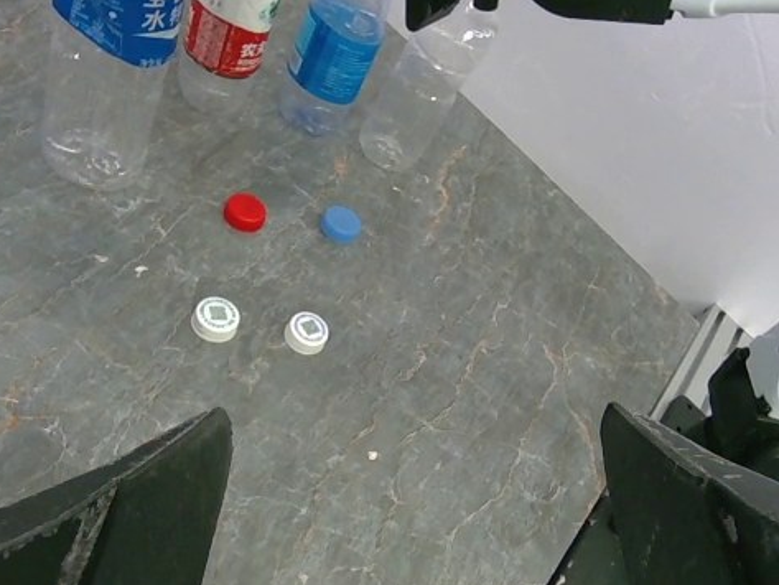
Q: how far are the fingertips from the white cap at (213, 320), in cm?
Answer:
about 31.5 cm
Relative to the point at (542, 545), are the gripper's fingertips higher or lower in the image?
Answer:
higher
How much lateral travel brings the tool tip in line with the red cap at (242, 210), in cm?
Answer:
13.8 cm left
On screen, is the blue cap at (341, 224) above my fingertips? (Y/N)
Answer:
Y
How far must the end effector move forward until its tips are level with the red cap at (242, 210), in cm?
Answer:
about 31.8 cm
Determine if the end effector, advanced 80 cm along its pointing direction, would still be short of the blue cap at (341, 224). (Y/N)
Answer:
N
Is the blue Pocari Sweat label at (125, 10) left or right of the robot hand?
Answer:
left
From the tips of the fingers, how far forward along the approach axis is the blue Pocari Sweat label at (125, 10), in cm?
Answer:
about 29.6 cm
